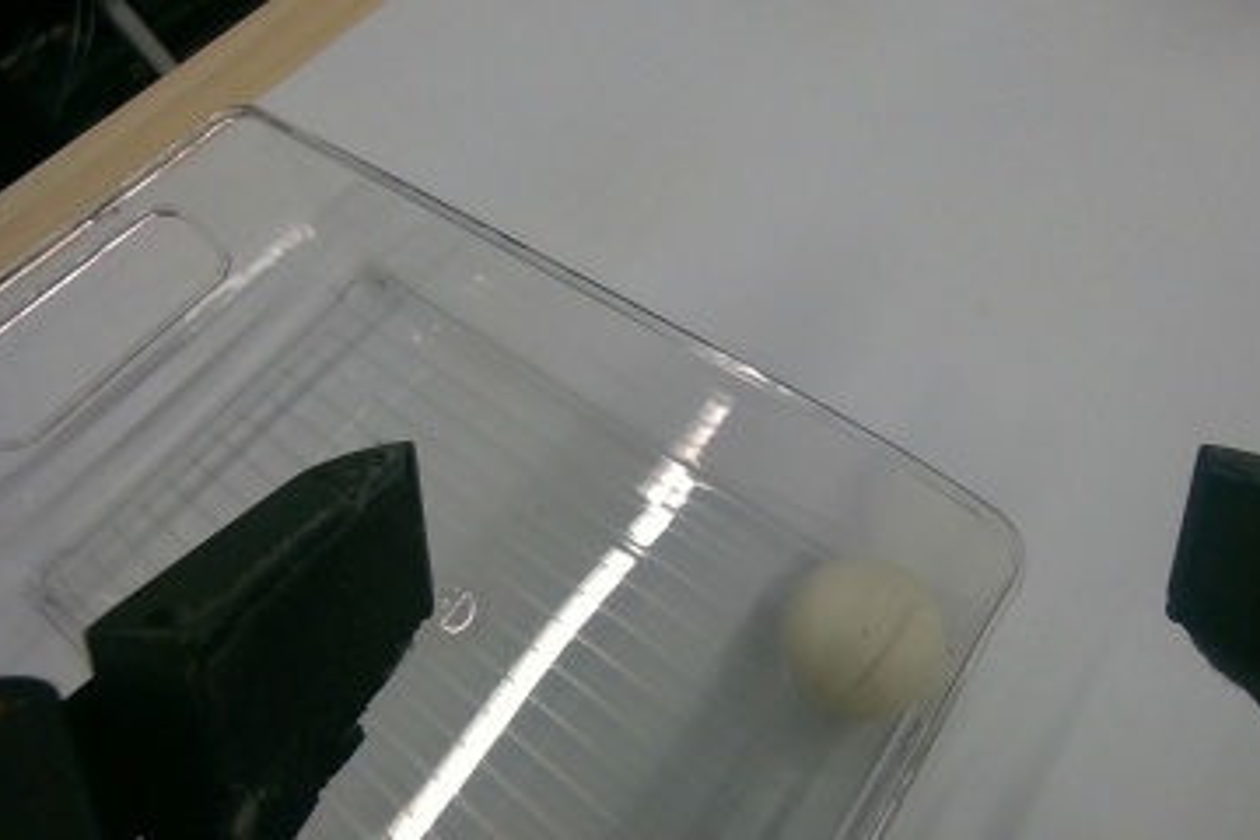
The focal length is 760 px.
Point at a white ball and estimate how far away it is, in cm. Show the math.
Pixel: (862, 621)
Endpoints: (785, 640), (943, 640)
Apparent span = 943 - 785 = 158 px
Actual span: about 3.7 cm
Depth = focal length * actual span / apparent span = 760 * 3.7 / 158 = 17.8 cm
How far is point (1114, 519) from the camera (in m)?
0.232
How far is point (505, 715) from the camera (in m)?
0.218
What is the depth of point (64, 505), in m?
0.265
